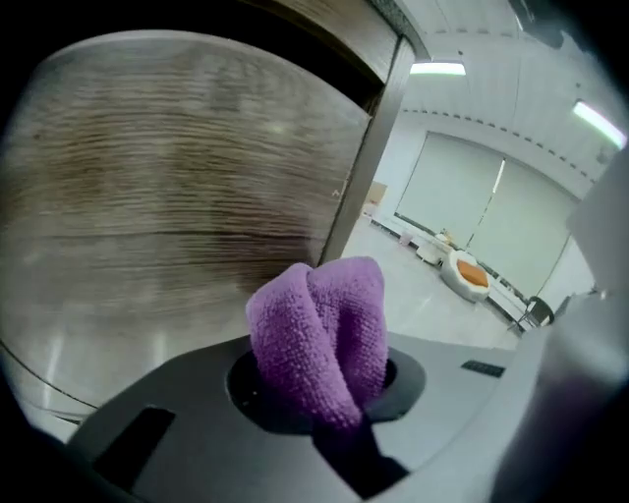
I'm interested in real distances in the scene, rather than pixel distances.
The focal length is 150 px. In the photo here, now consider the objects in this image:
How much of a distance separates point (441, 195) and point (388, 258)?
6.975 ft

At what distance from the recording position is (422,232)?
2.593m

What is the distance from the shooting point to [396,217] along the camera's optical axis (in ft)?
10.203

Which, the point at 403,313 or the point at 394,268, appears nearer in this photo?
the point at 403,313

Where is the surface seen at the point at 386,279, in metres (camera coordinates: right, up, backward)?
(0.661, -0.270, -1.292)

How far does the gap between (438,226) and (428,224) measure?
0.751ft

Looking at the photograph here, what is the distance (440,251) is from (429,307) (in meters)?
1.752

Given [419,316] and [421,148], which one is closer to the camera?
[419,316]

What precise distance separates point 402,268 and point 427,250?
1.118 m

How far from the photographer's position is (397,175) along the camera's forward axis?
9.544 feet

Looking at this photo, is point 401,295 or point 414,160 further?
point 414,160

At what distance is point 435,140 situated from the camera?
7.171 feet

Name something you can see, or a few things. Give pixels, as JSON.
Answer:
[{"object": "brown wood-grain cabinet door", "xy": [168, 188]}]

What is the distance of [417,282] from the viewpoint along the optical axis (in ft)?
4.727

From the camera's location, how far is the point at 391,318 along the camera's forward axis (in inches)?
33.72

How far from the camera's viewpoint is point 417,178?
2679mm

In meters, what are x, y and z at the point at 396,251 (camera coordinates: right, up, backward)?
(1.246, -0.023, -2.125)

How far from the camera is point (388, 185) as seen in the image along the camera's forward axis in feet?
10.187
